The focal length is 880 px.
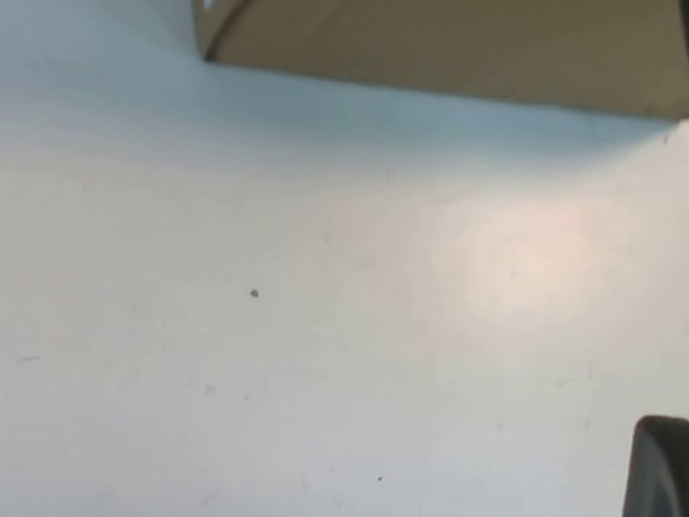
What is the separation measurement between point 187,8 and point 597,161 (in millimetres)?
236

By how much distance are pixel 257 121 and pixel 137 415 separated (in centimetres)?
14.1

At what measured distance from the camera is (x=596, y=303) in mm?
460

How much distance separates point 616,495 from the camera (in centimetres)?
42.5

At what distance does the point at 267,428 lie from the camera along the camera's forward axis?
35.4 cm

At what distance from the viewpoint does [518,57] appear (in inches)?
16.04

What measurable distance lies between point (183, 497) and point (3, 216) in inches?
4.86

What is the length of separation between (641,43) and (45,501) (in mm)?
314

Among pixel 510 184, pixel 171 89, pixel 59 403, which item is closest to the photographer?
pixel 59 403

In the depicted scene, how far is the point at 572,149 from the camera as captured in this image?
19.20 inches

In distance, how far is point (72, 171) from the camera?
35.1 centimetres

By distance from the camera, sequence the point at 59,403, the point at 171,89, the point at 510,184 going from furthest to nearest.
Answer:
the point at 510,184 → the point at 171,89 → the point at 59,403

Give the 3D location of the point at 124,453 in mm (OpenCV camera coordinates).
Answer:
(-81, 72, 326)

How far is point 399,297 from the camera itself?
404mm

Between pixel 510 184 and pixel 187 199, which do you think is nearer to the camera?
pixel 187 199

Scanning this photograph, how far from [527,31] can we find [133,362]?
0.21m

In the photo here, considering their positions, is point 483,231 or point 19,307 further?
point 483,231

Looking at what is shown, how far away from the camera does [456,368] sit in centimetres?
40.5

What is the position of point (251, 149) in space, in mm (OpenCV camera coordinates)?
(-40, -48, 392)

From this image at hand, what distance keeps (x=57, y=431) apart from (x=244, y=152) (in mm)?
142

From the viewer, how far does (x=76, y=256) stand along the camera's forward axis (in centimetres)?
34.1

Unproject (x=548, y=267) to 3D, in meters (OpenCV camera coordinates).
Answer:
(0.104, 0.005, 0.452)

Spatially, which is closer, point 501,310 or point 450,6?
point 450,6
